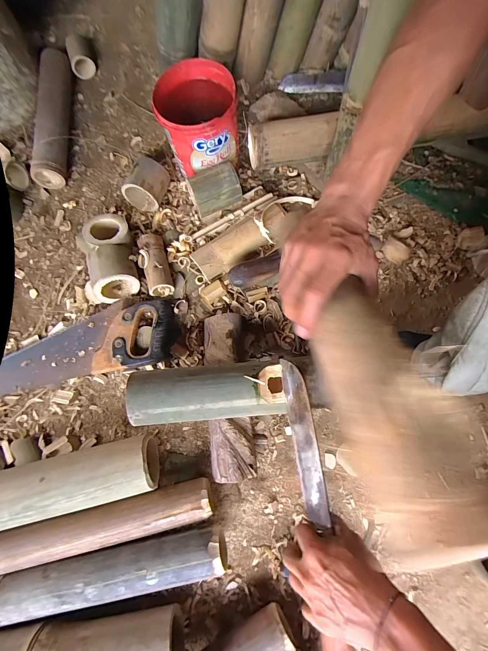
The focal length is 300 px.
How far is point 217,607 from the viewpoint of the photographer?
457 mm

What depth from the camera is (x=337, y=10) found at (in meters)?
0.567

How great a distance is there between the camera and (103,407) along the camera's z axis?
20.76 inches

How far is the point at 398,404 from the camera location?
0.198 m

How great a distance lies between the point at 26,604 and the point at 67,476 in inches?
6.80

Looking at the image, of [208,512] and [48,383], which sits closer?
[208,512]

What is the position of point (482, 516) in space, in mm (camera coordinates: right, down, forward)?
(129, 103, 160)

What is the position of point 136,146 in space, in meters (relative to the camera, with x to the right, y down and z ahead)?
(-0.236, -0.393, 0.649)

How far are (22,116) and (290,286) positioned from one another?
0.782 meters

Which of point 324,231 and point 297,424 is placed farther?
point 297,424

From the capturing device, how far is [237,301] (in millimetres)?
547

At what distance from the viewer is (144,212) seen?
0.600 m

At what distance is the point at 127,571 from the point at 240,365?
12.73 inches

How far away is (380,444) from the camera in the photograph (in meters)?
0.190

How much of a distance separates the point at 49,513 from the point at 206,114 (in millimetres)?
704

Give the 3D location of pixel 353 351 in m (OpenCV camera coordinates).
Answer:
(0.088, 0.021, 0.236)

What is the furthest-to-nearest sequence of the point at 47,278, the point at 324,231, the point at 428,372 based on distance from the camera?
the point at 47,278
the point at 428,372
the point at 324,231

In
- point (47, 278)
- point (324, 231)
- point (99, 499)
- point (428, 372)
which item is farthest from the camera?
point (47, 278)

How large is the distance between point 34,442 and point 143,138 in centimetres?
64.3

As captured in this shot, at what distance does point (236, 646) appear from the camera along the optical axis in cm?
40.1

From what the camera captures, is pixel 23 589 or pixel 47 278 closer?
pixel 23 589

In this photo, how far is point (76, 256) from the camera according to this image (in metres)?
0.605

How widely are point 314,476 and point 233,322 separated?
0.866 feet
